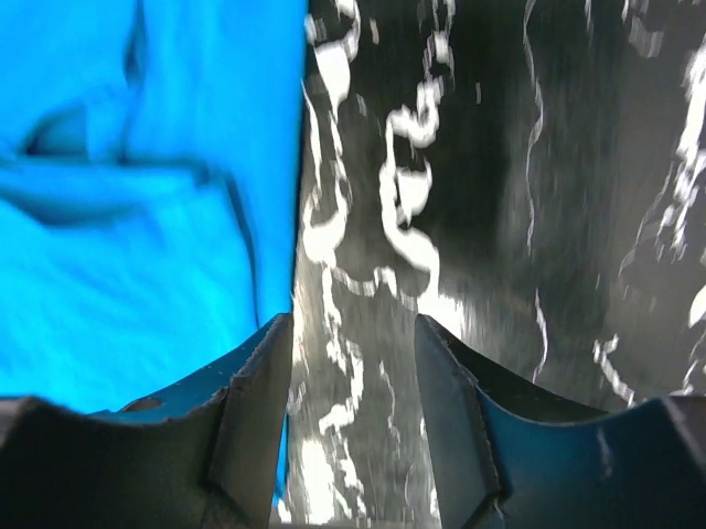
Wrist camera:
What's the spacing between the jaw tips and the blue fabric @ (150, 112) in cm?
12.6 cm
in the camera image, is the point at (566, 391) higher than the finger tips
no
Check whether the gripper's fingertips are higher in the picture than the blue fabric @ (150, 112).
no
